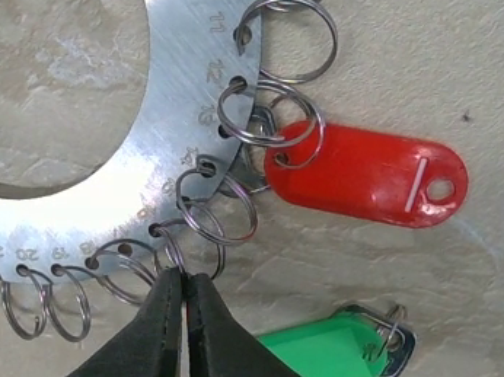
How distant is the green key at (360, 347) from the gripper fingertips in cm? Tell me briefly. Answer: roughly 5.1 cm
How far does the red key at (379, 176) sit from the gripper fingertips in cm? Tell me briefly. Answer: I estimate 5.5 cm.
